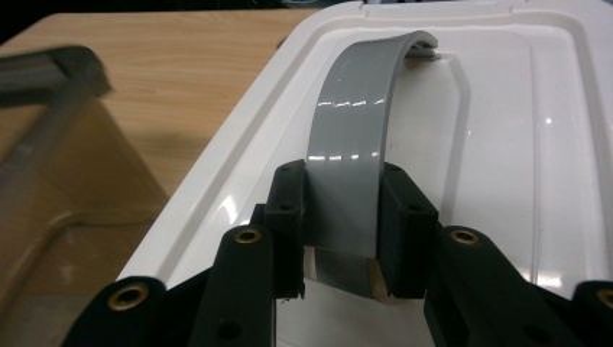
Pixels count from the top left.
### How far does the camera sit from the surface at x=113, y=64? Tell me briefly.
About 0.427 meters from the camera.

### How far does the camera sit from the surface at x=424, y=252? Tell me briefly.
About 0.072 meters from the camera.

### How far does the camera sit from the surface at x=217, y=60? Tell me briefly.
About 0.384 meters from the camera.

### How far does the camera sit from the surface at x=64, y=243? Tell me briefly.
About 0.249 meters from the camera.

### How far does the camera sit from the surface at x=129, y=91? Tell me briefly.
About 0.374 meters from the camera.

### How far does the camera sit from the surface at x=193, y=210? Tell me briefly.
About 0.132 meters from the camera.

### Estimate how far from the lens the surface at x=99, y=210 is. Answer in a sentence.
The surface at x=99, y=210 sits about 0.265 meters away.

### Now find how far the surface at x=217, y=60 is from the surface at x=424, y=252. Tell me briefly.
About 0.374 meters apart.

